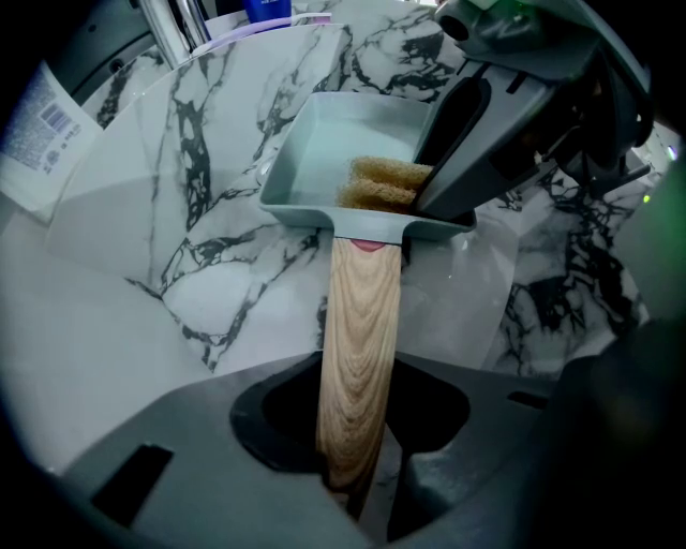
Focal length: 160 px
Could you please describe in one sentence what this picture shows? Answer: A gripper holds a small square pan by its handle over a marble-patterned surface, while another gripper holds something tan and rough-textured in the pan.
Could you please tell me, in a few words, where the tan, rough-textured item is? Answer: In the square pan
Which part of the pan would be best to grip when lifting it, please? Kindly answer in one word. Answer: Handle
quick q: the wooden handle at pixel (359,344) under 10 cm from the cam? Return a boolean. Answer: true
